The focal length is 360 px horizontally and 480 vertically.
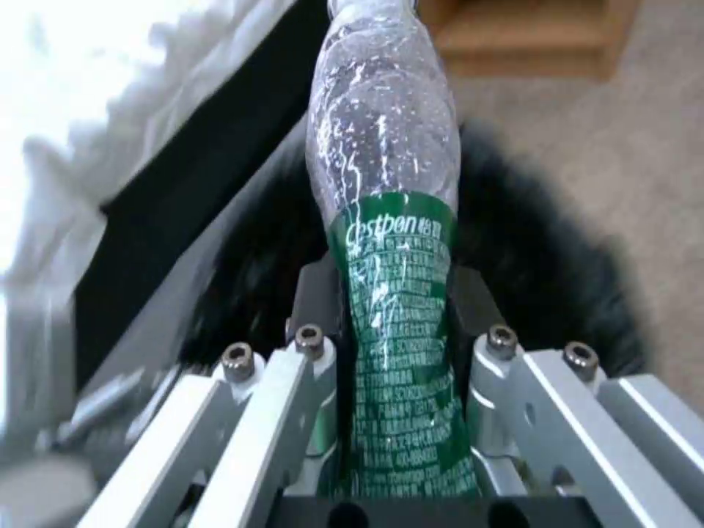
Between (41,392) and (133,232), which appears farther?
(133,232)

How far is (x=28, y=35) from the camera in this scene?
15.18 inches

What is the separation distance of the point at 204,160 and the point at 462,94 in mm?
595

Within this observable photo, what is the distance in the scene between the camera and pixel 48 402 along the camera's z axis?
147 mm

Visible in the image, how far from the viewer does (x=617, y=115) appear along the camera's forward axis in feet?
2.09

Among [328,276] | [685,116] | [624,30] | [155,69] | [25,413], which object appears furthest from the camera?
[624,30]

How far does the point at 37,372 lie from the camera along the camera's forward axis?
14.2 cm

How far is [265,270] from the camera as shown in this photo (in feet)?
0.79

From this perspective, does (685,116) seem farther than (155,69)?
Yes

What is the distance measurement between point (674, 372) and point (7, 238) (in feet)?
2.51

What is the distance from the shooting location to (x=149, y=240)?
56.3 cm

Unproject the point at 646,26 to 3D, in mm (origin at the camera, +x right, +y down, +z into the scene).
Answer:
(599, -368, 724)

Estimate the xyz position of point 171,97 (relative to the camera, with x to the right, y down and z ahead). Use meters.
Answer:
(-0.258, -0.180, 0.503)

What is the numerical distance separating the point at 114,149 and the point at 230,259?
0.34m

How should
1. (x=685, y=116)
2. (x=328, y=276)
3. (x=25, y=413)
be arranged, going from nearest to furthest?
1. (x=328, y=276)
2. (x=25, y=413)
3. (x=685, y=116)

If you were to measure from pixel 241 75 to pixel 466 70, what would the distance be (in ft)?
1.79

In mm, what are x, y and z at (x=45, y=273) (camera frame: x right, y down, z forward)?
(-366, 6, 422)

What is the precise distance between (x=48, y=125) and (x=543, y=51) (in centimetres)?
83.5

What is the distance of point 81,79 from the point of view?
41.7 centimetres

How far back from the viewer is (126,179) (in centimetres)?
49.0

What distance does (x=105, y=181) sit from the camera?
1.509ft

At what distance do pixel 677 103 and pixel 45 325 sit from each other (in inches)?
33.36

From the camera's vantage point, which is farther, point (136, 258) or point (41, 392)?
point (136, 258)
